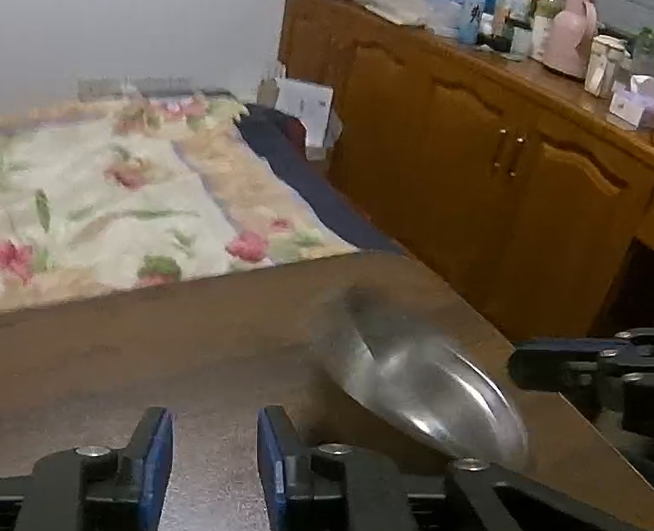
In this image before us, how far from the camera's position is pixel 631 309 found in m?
1.31

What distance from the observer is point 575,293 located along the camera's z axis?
1306mm

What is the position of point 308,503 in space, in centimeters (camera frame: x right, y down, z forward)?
(-0.2, 3.9, 9.7)

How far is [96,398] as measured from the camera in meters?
0.29

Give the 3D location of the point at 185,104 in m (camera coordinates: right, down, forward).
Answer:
(-0.311, -0.364, 1.352)

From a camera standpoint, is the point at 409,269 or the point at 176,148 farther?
the point at 176,148

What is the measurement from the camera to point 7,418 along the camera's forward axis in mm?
260

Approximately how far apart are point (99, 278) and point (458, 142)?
40.74 inches

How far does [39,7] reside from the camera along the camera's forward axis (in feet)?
5.50

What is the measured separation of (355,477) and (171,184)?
3.350 feet

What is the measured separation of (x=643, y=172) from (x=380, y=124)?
856 millimetres

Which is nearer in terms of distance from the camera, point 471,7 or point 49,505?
point 49,505

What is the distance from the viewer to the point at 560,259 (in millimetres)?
1332

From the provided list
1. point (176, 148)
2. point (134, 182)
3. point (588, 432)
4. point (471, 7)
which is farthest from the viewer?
point (471, 7)

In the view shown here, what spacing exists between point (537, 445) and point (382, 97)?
61.72 inches

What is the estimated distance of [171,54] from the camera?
6.600ft

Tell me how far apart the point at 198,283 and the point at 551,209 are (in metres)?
1.13

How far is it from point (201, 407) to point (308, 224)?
75.0 centimetres

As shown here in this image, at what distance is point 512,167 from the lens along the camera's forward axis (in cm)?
141.4

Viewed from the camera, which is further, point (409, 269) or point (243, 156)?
point (243, 156)

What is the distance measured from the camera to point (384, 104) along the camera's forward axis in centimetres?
177.6

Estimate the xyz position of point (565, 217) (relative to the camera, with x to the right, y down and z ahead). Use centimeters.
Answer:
(52.8, -10.5, 130.7)

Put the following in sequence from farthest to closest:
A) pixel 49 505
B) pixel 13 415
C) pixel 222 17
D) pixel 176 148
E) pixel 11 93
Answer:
1. pixel 222 17
2. pixel 11 93
3. pixel 176 148
4. pixel 13 415
5. pixel 49 505
